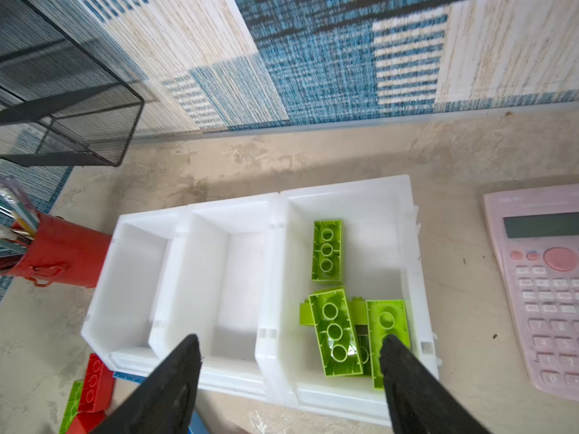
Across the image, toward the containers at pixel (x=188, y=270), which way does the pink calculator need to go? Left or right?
Left.
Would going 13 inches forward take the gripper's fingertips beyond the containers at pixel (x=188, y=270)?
Yes.
